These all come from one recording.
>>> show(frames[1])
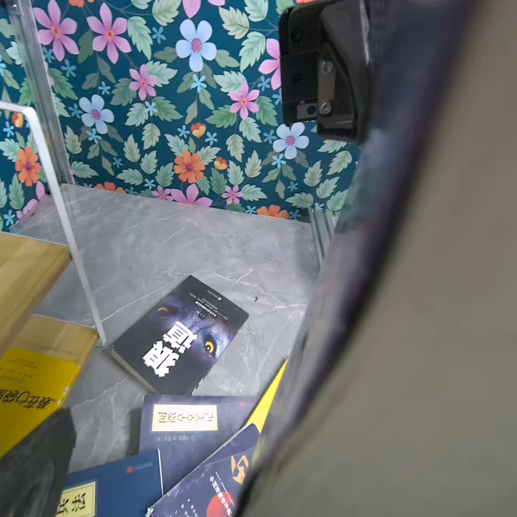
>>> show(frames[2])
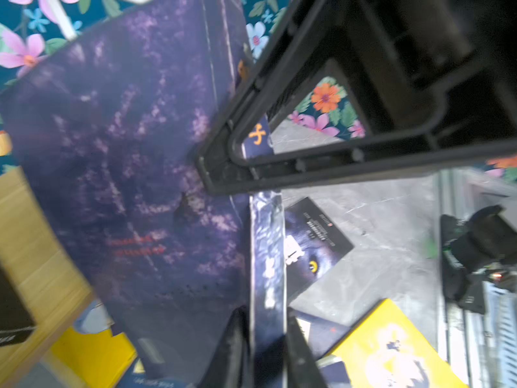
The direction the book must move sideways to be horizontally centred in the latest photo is left.
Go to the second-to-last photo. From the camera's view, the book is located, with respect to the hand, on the left.
